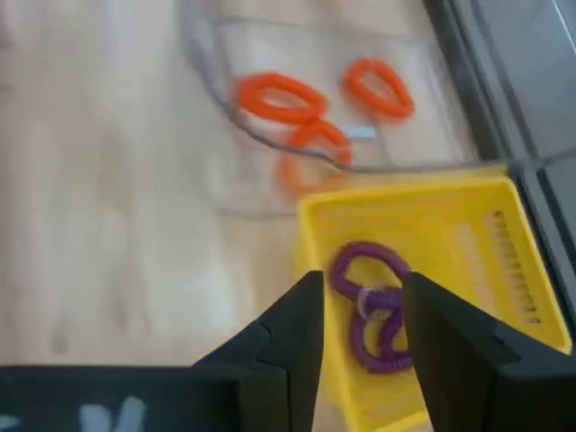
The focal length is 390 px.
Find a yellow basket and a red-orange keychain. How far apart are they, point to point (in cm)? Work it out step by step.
Yellow basket: at (451, 223), depth ≈ 27.0 cm
Red-orange keychain: at (270, 82), depth ≈ 24.6 cm
Gap in the image plane ≈ 15.1 cm
Depth gap = 27.0 - 24.6 = 2.4 cm
Distance = √(gap in the image plane² + depth gap²) = √(15.1² + 2.4²) = 15.3 cm
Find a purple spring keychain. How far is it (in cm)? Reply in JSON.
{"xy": [375, 299], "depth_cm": 21.1}
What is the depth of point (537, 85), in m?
0.301
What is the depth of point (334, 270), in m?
0.215
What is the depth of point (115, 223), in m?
0.195
